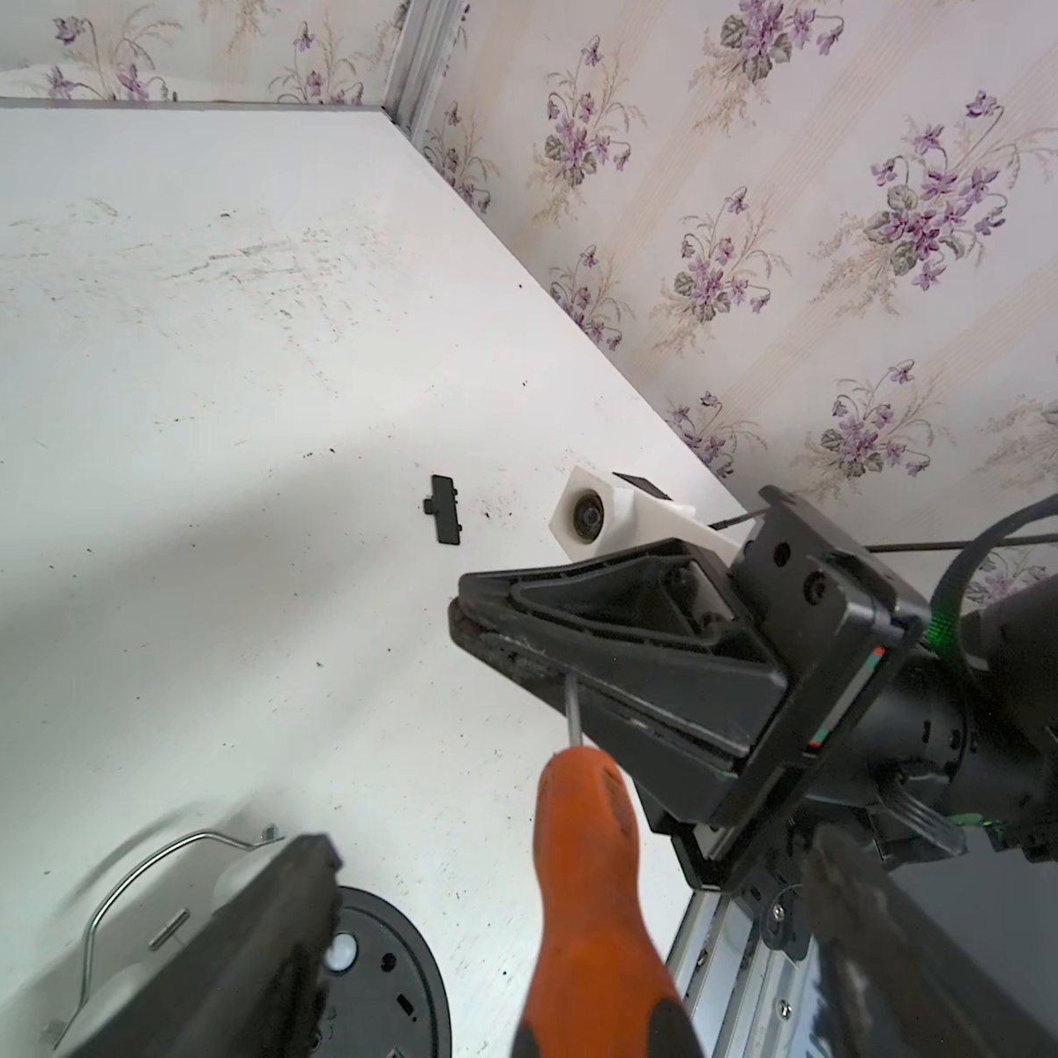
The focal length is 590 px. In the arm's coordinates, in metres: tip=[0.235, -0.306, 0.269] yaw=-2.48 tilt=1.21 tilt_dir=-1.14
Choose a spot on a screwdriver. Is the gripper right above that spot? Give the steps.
Screwdriver: pixel (604, 1004)
Where the gripper would land: (573, 857)
Gap right in the image ~ -0.005 m (as if seen from straight overhead; perspective puts the point's pixel right of the landing spot)
Gap up in the image ~ -0.018 m
Image right, in the arm's axes = (cos(yaw), sin(yaw)) = (cos(-2.48), sin(-2.48)) = (-0.789, -0.614)
Image up, in the arm's axes = (-sin(yaw), cos(yaw)) = (0.614, -0.789)
Move = gap right * image right + gap up * image up = -0.005 * (-0.789, -0.614) + (-0.018) * (0.614, -0.789) = (-0.007, 0.017) m
Target = tip + move = (0.235, -0.306) + (-0.007, 0.017) = (0.228, -0.289) m
Length of the move = sqrt((-0.007)**2 + 0.017**2) = 0.018 m
Lined up (within 0.02 m)? 0.018 < 0.02, so yes
